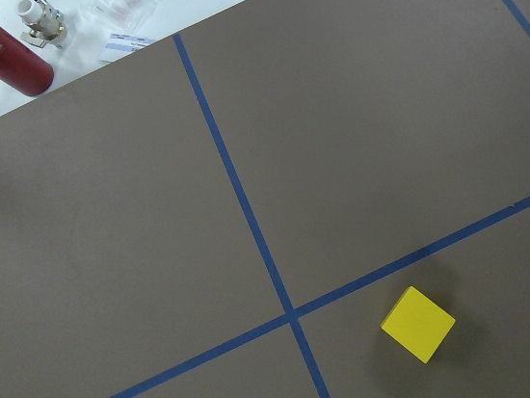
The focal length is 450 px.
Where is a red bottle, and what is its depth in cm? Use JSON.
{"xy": [24, 75], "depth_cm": 69.9}
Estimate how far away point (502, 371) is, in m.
0.446
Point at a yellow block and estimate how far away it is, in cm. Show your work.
Location: (417, 325)
Edges: (401, 345), (434, 303)
Apparent size = sqrt((434 - 401)^2 + (345 - 303)^2) = 53 px
True size: about 5.1 cm
Depth = focal length * true size / apparent size = 450 * 5.1 / 53 = 43.3 cm
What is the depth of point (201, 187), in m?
0.541
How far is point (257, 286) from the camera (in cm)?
50.0
